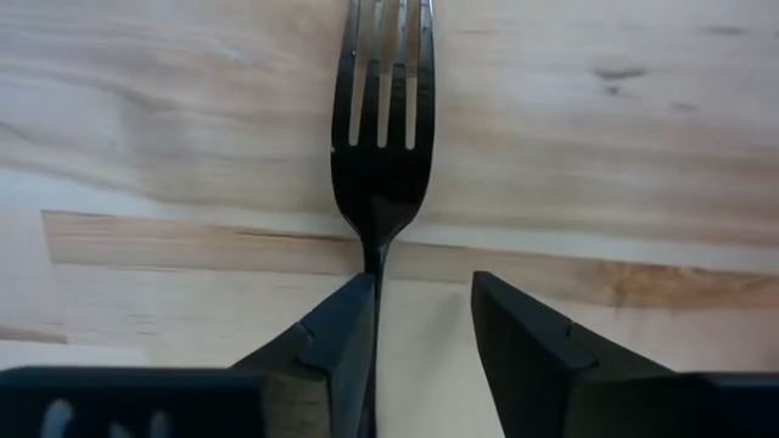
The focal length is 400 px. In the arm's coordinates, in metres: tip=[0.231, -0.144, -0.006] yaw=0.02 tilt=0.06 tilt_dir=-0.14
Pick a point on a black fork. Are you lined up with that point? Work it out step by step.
Black fork: at (382, 134)
Going straight down, the gripper lands at: (425, 280)
Gap right in the image: about -0.012 m
Gap up in the image: about 0.043 m
Image right, in the arm's axes = (cos(yaw), sin(yaw)) = (cos(0.02), sin(0.02)) = (1.000, 0.020)
Image up, in the arm's axes = (-sin(yaw), cos(yaw)) = (-0.020, 1.000)
Move = gap right * image right + gap up * image up = -0.012 * (1.000, 0.020) + 0.043 * (-0.020, 1.000) = (-0.013, 0.043) m
New position = tip + move = (0.231, -0.144) + (-0.013, 0.043) = (0.218, -0.101) m
Distance to move = sqrt((-0.013)^2 + 0.043^2) = 0.045 m
Lined up (within 0.02 m)? 0.045 >= 0.02, so no
